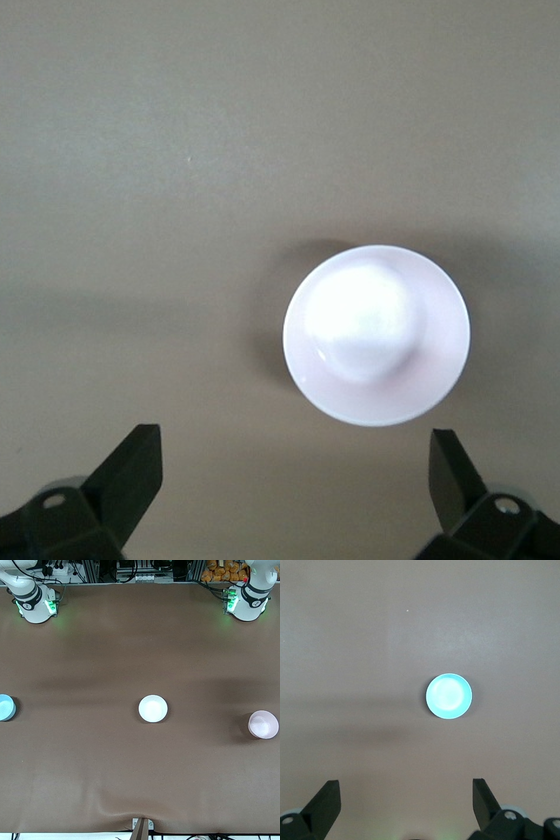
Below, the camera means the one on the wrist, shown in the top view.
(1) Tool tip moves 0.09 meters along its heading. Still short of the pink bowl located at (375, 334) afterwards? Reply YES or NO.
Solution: YES
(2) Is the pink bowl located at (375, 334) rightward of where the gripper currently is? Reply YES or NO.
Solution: YES
